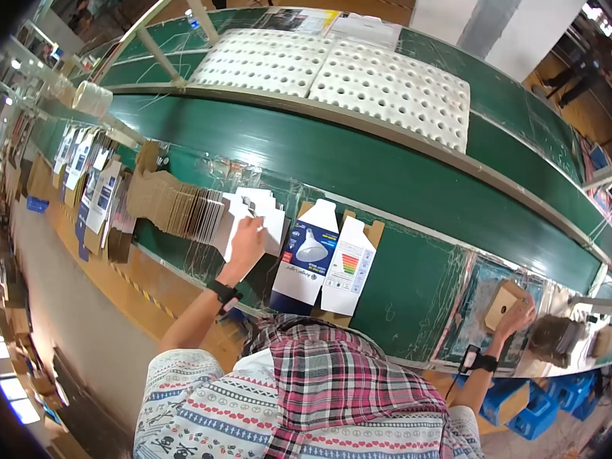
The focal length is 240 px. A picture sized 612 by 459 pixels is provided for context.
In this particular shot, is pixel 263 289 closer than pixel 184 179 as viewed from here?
Yes

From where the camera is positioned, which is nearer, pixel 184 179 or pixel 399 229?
pixel 399 229

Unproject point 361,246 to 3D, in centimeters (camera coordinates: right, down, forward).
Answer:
(15.0, 4.6, 62.4)

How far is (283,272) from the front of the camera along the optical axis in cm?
61.1

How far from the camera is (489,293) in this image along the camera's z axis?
1.881ft

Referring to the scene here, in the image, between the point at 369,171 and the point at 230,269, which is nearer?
the point at 230,269

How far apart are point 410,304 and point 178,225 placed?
2.216 ft

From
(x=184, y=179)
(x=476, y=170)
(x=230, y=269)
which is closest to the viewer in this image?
(x=230, y=269)

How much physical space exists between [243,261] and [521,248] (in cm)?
89.1

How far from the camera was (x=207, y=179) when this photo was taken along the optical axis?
2.345ft

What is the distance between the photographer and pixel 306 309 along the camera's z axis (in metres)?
0.603

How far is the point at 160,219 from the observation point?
54.9cm

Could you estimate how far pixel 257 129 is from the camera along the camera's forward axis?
71.0cm

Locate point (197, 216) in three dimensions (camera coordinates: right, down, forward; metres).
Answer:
(-0.282, -0.031, 0.569)

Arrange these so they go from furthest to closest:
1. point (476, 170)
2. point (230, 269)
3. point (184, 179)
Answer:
point (184, 179)
point (476, 170)
point (230, 269)

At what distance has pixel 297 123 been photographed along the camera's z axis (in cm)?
68.2

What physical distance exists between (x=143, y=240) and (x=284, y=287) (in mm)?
571

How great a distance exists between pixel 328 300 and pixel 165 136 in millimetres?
840

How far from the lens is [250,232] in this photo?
0.502 m

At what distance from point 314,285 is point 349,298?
0.348ft

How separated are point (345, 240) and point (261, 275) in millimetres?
260

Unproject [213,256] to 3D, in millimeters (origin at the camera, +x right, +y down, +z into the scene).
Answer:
(-284, 83, 686)

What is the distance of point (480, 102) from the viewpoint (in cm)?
65.3
